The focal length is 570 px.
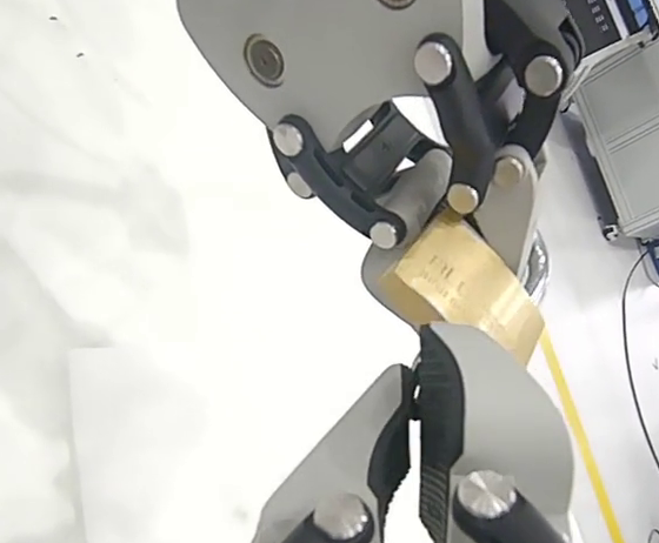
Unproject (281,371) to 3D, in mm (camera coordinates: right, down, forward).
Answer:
(-27, 59, 335)

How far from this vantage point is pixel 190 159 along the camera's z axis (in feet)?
1.18

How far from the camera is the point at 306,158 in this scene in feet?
0.51

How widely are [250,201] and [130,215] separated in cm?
8.2

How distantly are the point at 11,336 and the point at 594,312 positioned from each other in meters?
2.70

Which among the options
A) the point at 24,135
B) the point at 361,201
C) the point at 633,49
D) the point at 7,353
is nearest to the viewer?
the point at 361,201

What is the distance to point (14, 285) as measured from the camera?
26.6cm

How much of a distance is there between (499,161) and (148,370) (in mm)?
210

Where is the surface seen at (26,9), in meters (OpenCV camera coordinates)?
(-0.161, -0.140, 0.329)

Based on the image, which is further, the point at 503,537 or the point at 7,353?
the point at 7,353

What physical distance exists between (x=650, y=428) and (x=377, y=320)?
269.0cm

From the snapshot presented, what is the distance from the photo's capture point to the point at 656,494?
7.407 feet

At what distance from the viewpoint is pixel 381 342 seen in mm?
398

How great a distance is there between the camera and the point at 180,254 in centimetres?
32.7

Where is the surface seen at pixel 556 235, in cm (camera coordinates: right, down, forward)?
(106.2, -17.7, 255.0)

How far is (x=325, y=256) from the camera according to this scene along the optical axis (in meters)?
0.40

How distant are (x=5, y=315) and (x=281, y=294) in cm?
15.4

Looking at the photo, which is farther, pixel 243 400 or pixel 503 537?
pixel 243 400

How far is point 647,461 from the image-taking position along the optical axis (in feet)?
7.68

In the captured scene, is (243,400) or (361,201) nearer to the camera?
(361,201)

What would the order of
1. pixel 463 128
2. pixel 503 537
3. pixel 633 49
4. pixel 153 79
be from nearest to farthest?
pixel 503 537 < pixel 463 128 < pixel 153 79 < pixel 633 49

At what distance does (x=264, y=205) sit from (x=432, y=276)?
0.24 meters

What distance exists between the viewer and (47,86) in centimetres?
31.8
